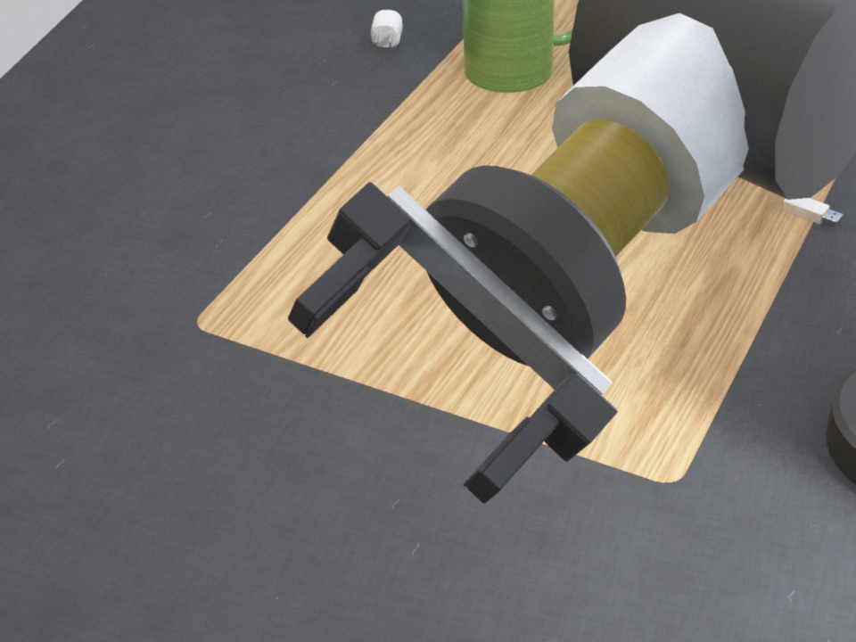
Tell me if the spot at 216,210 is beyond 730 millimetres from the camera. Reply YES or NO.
YES
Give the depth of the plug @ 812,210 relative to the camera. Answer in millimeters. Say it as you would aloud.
One thousand one hundred four millimetres
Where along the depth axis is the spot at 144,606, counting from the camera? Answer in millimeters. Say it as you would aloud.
Eight hundred forty-eight millimetres
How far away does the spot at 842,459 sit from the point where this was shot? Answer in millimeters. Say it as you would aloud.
Nine hundred two millimetres
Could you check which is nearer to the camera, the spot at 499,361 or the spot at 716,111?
The spot at 716,111
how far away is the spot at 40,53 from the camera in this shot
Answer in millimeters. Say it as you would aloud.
One thousand three hundred forty-two millimetres
